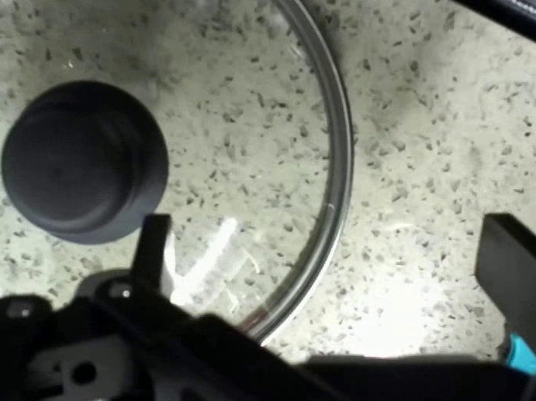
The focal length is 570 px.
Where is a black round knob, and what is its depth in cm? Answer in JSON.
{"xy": [83, 150], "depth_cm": 17.5}
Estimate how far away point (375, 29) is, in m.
0.221
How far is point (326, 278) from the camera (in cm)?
23.3
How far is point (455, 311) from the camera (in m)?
0.232
